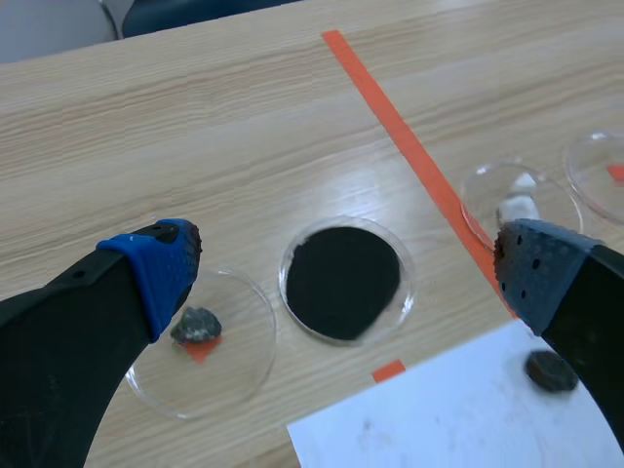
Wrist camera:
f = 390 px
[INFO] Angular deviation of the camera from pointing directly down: 31°
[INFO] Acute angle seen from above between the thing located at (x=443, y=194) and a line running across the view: 69°
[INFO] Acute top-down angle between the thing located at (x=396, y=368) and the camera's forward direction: 65°
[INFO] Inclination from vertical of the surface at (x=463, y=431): 90°
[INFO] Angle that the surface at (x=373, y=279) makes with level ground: 1°
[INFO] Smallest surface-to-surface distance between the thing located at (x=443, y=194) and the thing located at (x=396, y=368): 8.8 cm
